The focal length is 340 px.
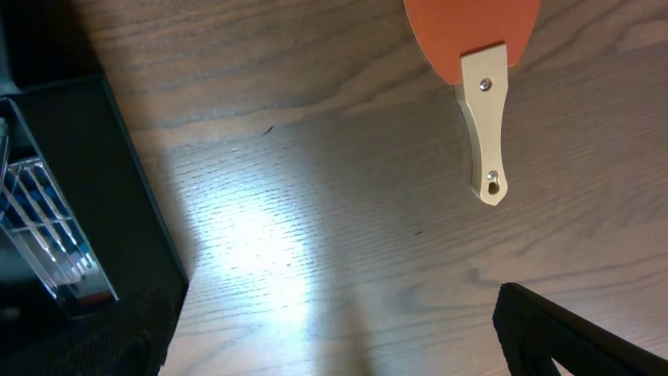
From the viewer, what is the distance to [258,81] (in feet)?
0.778

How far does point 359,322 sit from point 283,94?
0.237 m

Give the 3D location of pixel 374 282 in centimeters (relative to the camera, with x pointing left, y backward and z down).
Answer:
(-4.2, -32.6, 9.2)

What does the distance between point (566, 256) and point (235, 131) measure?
1.143 feet

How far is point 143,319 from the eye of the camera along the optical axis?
81 mm

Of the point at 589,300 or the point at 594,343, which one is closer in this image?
the point at 594,343

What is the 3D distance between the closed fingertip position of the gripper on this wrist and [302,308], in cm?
24.8

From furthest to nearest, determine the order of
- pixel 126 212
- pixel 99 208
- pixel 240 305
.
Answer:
1. pixel 240 305
2. pixel 126 212
3. pixel 99 208

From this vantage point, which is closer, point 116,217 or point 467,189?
point 116,217

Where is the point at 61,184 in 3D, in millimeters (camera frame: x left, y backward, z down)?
(133, -165, -1)

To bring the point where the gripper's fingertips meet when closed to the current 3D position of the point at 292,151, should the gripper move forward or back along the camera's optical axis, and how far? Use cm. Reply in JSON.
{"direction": "forward", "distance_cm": 16.7}

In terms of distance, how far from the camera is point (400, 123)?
0.868 ft

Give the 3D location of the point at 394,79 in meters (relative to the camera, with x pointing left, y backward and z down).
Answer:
(-0.046, -0.250, -0.079)

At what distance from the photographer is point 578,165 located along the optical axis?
30.4cm

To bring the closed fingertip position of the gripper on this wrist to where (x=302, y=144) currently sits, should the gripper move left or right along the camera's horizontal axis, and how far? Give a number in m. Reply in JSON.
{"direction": "left", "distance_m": 0.022}

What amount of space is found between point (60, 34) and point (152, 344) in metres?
0.220

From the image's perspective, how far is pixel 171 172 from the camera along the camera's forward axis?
255 mm

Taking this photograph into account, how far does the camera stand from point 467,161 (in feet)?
0.940

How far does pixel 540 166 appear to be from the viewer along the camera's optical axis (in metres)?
0.299

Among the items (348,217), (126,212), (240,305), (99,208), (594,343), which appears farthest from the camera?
(240,305)

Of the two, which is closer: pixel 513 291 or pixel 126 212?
pixel 513 291

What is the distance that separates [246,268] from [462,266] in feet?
0.682

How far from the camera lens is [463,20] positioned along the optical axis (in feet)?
0.742

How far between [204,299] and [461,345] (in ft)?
0.934

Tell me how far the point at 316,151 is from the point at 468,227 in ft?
0.529

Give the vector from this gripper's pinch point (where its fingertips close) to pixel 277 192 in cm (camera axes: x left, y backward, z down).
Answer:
(4.3, -17.9, -3.0)

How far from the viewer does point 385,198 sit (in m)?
0.290
